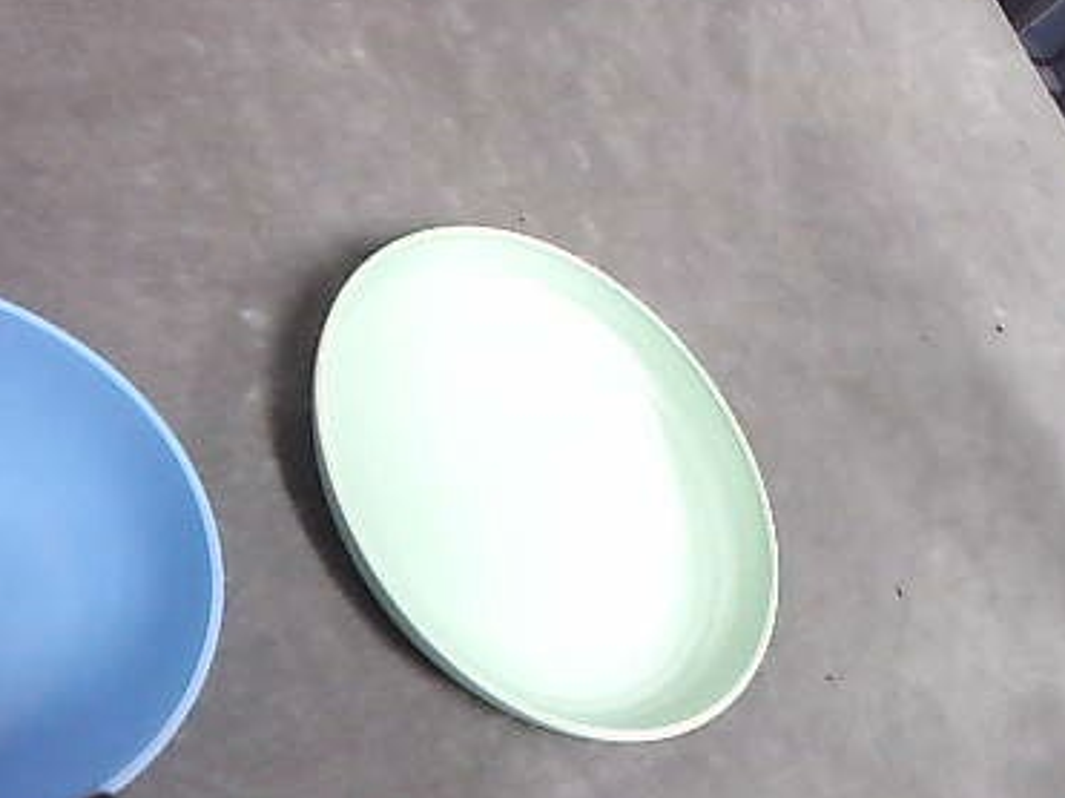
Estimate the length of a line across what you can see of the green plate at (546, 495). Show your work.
Actual span ≈ 19.7 cm
Opposite edges: (396, 241), (688, 729)
Apparent span = sqrt((688 - 396)^2 + (729 - 241)^2) = 569 px
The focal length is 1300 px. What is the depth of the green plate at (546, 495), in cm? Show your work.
Distance = focal length * actual span / apparent span = 1300 * 19.7 / 569 = 45.0 cm
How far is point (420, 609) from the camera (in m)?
0.407
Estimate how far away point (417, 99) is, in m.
0.532
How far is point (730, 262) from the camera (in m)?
0.631
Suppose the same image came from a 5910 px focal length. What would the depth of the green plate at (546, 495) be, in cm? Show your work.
Distance = focal length * actual span / apparent span = 5910 * 19.7 / 569 = 204.6 cm
